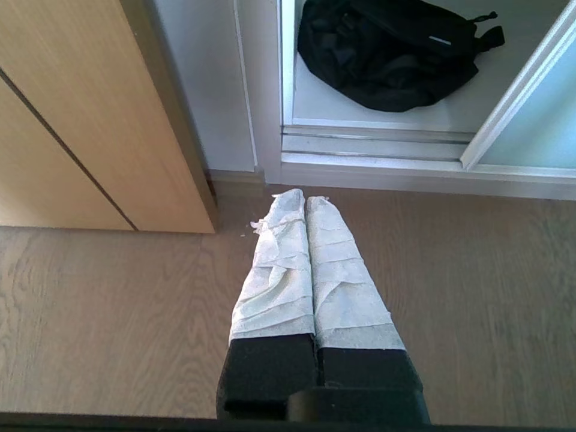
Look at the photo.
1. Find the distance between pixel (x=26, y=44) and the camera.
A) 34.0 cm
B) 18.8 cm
A
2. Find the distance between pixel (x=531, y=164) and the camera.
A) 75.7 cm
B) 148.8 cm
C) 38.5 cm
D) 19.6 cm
A
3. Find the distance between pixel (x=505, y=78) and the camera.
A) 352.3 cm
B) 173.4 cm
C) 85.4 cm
C
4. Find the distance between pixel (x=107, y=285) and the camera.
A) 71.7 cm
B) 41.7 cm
A
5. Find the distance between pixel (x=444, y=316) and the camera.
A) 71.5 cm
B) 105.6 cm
A
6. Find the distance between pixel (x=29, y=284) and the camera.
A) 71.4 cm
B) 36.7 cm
A
